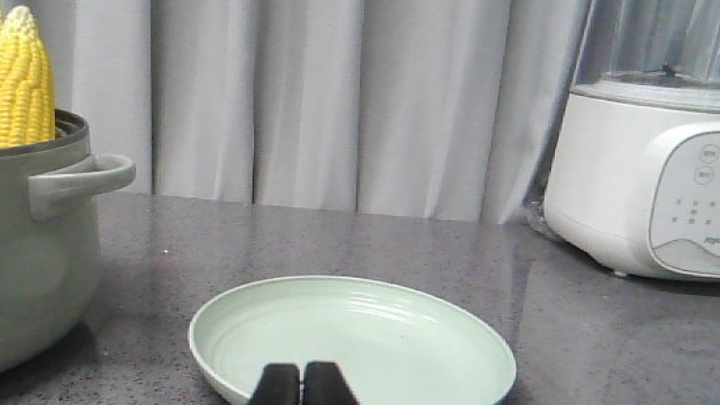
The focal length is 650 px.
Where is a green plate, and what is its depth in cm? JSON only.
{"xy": [435, 361], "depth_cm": 42.7}
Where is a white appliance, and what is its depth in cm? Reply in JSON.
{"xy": [657, 178], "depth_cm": 58.4}
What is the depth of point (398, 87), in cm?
78.2
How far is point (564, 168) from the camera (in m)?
0.70
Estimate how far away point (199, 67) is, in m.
0.78
